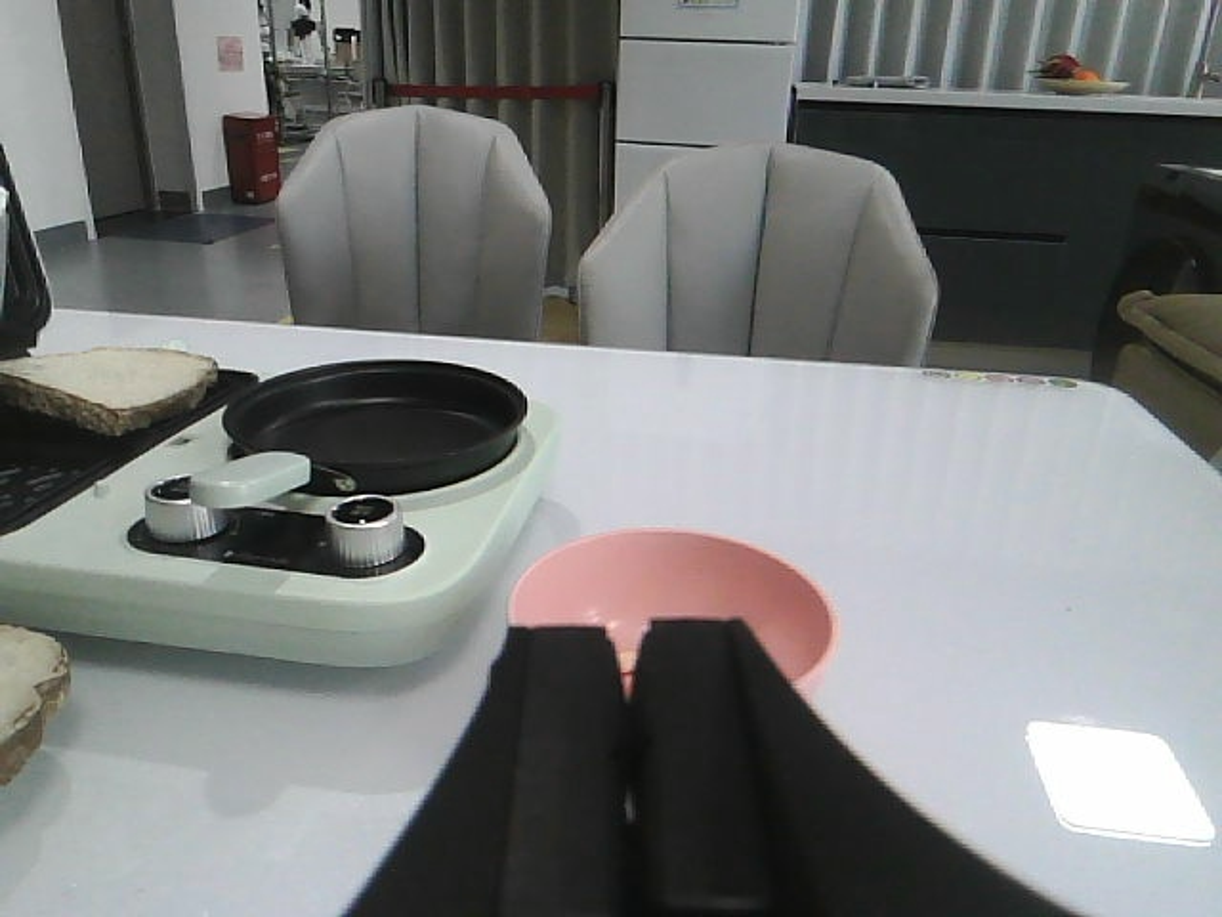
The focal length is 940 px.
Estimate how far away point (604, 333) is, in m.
1.289
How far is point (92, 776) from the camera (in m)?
0.364
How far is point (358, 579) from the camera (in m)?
0.390
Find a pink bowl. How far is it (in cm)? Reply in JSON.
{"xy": [674, 600], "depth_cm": 43.3}
